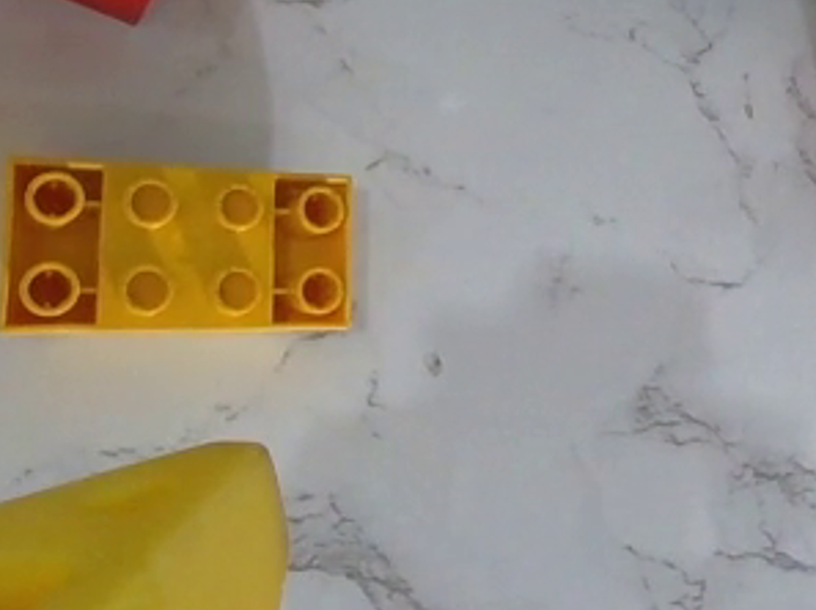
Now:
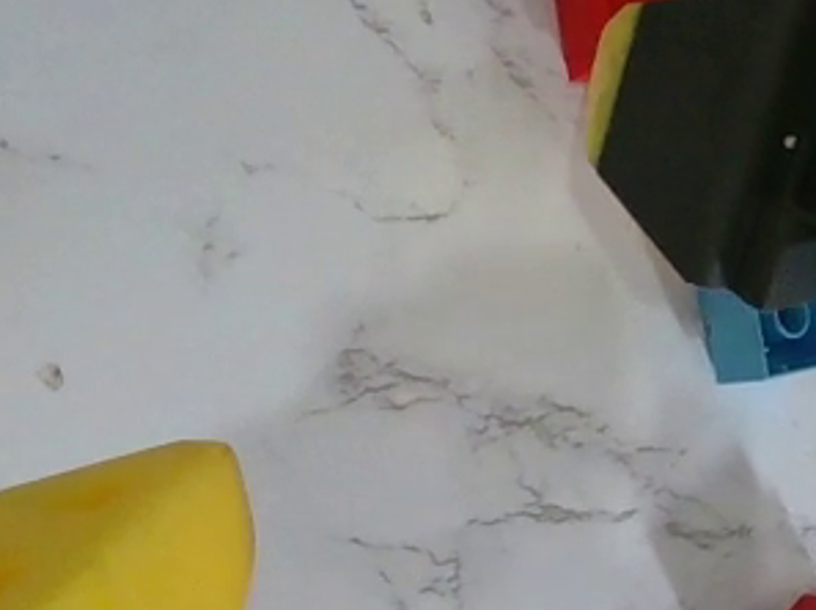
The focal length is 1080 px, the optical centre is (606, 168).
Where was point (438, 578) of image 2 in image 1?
[686, 595]
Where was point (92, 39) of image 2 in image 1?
[500, 95]
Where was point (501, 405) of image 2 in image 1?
[757, 457]
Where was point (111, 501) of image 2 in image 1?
on the gripper
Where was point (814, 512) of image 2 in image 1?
out of view
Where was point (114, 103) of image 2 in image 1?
[508, 149]
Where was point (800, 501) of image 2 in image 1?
out of view
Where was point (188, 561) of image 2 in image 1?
on the gripper
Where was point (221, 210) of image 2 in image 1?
[572, 251]
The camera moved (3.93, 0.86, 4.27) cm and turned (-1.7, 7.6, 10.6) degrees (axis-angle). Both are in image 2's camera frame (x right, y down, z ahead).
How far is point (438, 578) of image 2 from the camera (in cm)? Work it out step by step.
In image 1: (686, 595)
Lens distortion: small
Without the rotation = (686, 595) rotated by (1.7, -7.6, -10.6) degrees = (616, 548)
Shift in x = 616 − 438 = 178 px
Pixels from centre = 616 − 606 = 10 px
Depth = (focal length × move right − pixels from centre × move ahead) ÷ shift = (1080 × 3.93 − 10 × 4.27) ÷ 178 = (4244.4 − 42.7) ÷ 178 = 4201.7 ÷ 178 = 23.6 cm
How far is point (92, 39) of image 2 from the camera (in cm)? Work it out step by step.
In image 1: (500, 95)
Lens distortion: small
Without the rotation = (500, 95) rotated by (1.7, -7.6, -10.6) degrees = (338, 96)
Shift in x = 338 − 92 = 246 px
Pixels from centre = 338 − 606 = -268 px
Depth = (focal length × move right − pixels from centre × move ahead) ÷ shift = (1080 × 3.93 − (-268) × 4.27) ÷ 246 = (4244.4 − (-1144.36)) ÷ 246 = 5388.76 ÷ 246 = 21.9 cm
